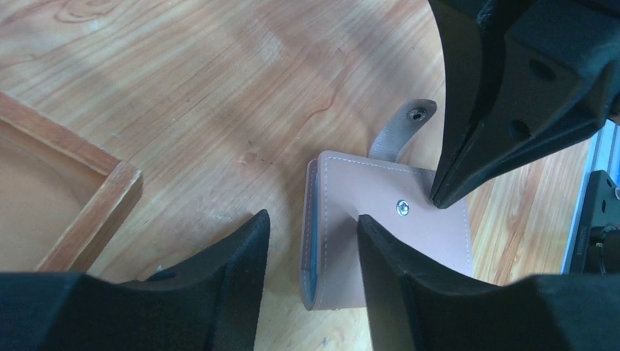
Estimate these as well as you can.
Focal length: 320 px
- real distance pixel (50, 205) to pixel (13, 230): 1.3 cm
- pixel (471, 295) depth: 4.3 cm
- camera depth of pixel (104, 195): 8.7 cm
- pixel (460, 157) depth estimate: 14.2 cm
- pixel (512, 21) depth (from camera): 9.3 cm
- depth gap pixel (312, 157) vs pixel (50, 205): 6.1 cm
